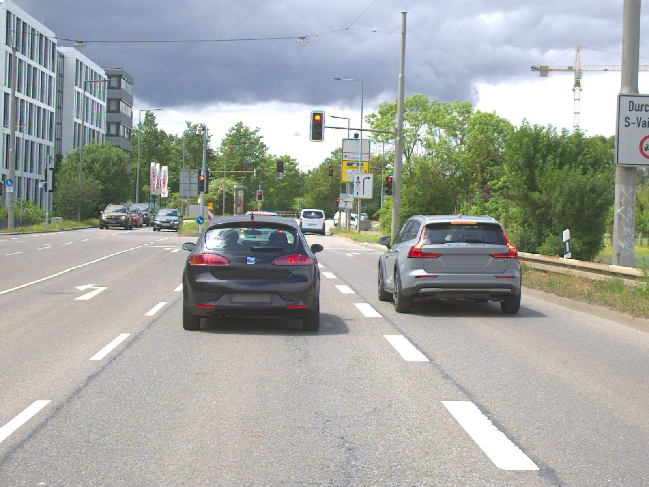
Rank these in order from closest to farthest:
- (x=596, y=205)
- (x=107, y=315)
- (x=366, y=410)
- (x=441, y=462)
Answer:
(x=441, y=462) → (x=366, y=410) → (x=107, y=315) → (x=596, y=205)

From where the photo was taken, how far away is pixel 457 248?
1971cm

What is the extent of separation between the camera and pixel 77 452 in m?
8.73

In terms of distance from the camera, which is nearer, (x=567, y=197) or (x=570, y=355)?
(x=570, y=355)

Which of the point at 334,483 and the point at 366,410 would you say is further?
the point at 366,410

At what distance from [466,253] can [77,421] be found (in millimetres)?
10395

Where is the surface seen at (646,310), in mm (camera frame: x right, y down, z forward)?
(4391, 903, 18988)

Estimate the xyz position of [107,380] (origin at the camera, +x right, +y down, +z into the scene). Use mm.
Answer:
(-1952, 1220, 12494)

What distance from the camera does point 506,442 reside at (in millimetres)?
9359

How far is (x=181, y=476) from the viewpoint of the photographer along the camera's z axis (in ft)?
26.3

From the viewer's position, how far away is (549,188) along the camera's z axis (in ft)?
103

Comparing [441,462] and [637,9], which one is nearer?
[441,462]

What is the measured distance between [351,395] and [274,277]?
5008mm

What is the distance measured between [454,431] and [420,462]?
3.87 ft

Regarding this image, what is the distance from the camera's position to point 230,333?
56.9 ft

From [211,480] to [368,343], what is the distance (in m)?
8.64

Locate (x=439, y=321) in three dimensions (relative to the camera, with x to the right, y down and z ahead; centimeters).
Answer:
(162, 109, 1961)

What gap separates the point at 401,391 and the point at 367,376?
1.05m

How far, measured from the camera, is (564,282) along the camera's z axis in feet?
82.0

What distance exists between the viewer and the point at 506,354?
15.2 meters

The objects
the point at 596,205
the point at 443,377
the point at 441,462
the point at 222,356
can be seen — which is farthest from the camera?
the point at 596,205

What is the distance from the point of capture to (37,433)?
946cm

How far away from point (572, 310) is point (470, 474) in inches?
575
